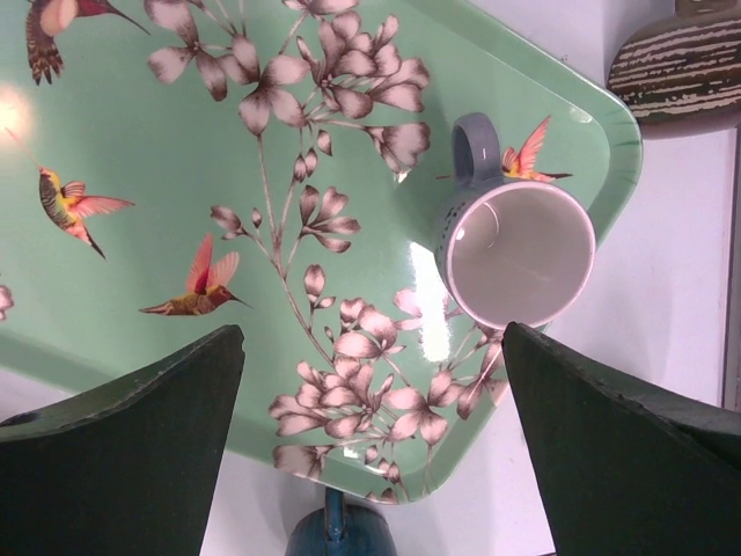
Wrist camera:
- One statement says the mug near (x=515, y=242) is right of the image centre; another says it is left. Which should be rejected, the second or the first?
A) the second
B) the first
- A
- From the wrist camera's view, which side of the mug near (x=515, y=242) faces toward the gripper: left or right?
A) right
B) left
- B
